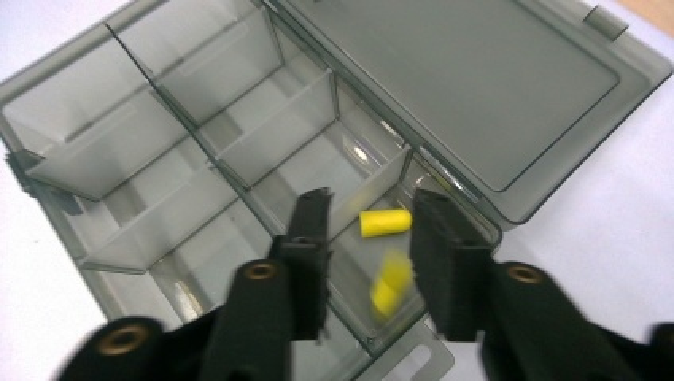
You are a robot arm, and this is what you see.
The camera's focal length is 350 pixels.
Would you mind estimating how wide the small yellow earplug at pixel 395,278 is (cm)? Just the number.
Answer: 1.3
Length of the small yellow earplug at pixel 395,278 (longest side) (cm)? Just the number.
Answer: 3.2
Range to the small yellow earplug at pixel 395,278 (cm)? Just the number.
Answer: 15.7
